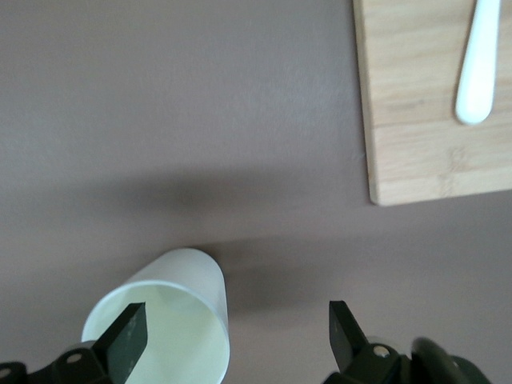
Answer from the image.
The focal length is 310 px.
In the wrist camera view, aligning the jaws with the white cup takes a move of 28 millimeters left and 14 millimeters up.
